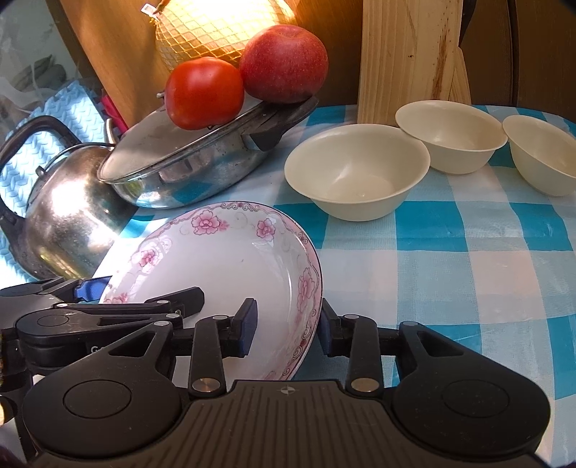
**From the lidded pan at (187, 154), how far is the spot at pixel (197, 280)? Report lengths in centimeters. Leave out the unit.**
11.1

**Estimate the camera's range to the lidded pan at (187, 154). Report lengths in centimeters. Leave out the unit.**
21.5

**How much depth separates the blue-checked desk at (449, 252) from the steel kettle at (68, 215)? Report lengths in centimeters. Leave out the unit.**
11.6

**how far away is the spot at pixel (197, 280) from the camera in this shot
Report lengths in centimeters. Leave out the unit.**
18.5

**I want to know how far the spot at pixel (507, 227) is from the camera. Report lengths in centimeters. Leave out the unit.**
16.1

